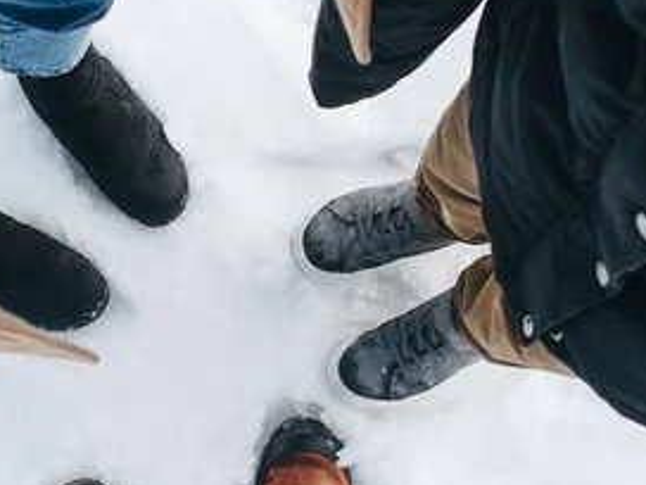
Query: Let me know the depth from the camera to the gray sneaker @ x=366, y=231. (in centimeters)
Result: 137 cm
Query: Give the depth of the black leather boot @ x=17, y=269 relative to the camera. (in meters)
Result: 1.35 m
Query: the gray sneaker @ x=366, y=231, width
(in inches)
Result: 4 in
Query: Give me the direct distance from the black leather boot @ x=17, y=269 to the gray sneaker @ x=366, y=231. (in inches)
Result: 17 in
